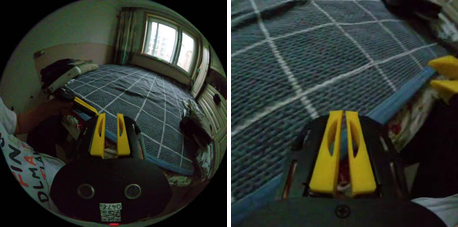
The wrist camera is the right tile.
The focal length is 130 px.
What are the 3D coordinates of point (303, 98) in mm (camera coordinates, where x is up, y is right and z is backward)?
(26, -70, -213)

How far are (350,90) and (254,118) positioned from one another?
17.8cm

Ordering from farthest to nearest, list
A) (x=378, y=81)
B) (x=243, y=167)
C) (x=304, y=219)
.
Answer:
1. (x=378, y=81)
2. (x=243, y=167)
3. (x=304, y=219)

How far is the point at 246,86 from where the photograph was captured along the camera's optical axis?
0.612 ft

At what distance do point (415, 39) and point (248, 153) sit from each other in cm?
62.5

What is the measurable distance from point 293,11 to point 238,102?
30.5 cm

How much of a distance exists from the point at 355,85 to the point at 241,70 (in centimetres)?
23.1

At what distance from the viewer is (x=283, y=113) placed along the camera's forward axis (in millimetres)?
193

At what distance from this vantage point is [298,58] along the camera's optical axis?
0.243 m

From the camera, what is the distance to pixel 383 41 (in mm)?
350

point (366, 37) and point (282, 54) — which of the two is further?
point (366, 37)

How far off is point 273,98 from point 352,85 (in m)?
0.150

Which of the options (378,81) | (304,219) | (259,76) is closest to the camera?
(304,219)

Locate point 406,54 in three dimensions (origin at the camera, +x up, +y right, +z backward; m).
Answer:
(0.189, 0.202, -0.364)

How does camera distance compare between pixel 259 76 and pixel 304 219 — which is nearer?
pixel 304 219

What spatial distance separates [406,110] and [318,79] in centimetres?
20.9

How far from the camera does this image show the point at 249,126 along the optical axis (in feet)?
0.552

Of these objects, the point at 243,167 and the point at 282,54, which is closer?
the point at 243,167

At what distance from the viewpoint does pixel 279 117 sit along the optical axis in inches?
7.46

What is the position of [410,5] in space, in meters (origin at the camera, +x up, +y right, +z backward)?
(0.507, 0.310, -0.434)

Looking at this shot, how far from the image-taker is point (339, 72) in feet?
0.842

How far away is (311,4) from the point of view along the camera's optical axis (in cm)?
32.3

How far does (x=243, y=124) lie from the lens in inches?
6.53
